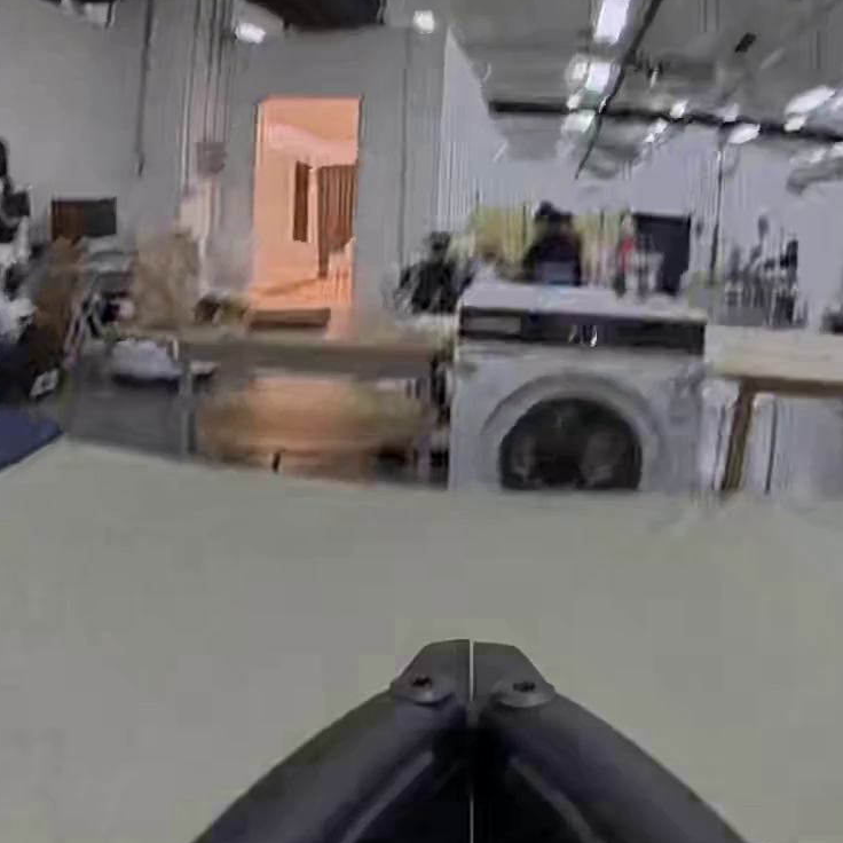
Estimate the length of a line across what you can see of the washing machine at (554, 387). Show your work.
Physical size ≈ 57.2 cm
Endpoints: (454, 383), (700, 394)
Apparent size = √((700 - 454)² + (394 - 383)²) = 246 px
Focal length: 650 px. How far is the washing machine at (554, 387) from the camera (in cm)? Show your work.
Distance = focal length · physical size / apparent size = 650 · 57.2 / 246 = 151.1 cm
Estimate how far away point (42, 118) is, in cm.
456.6
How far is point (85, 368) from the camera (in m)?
4.151
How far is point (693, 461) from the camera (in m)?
1.483
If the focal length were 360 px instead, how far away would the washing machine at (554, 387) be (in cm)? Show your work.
Distance = focal length · physical size / apparent size = 360 · 57.2 / 246 = 83.7 cm
